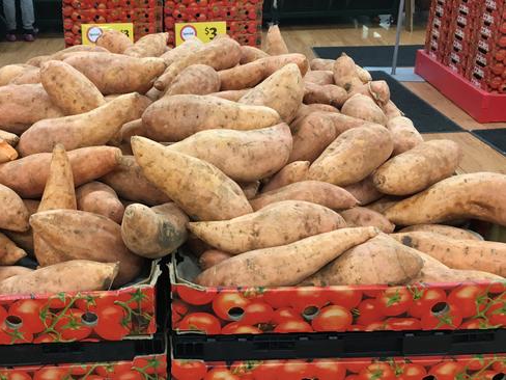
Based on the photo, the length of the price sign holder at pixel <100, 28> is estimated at 0.20 m.
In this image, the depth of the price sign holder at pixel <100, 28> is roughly 3.72 m.
